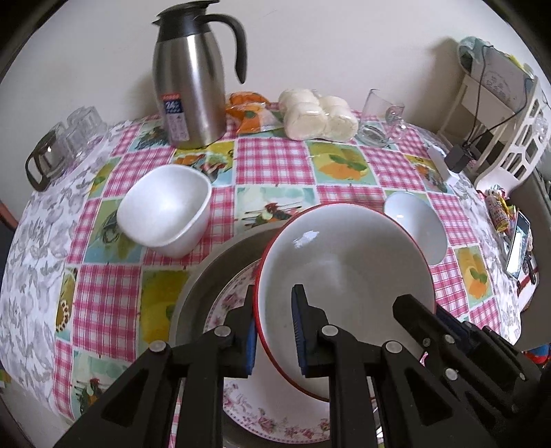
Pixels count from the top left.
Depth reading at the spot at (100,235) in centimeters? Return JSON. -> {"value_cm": 24.7}
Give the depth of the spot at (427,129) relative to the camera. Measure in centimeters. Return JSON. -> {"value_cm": 54.3}
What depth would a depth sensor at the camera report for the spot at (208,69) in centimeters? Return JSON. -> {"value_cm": 24.4}
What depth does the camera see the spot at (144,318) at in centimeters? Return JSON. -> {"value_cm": 20.3}
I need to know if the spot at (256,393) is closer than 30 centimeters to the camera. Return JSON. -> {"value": true}
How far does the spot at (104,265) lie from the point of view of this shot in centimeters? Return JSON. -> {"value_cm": 22.5}
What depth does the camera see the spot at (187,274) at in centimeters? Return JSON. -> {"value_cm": 23.6}
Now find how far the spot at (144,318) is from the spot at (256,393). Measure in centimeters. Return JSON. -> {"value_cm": 15.5}
